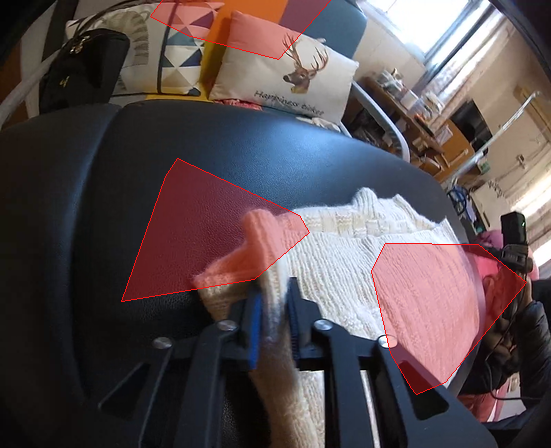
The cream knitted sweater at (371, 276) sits 17.1cm from the camera.
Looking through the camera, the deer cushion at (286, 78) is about 53.9cm away.
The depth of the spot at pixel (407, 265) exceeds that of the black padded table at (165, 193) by 4.8cm.
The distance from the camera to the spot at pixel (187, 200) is 15.6cm.
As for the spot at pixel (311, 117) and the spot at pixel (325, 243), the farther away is the spot at pixel (311, 117).
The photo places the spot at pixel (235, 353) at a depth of 6.5cm.
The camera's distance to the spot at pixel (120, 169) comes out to 14.2cm.
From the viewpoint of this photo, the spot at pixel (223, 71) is 49.6cm away.
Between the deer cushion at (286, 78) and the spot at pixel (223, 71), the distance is 19.6cm.
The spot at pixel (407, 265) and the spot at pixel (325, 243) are 11.1cm apart.
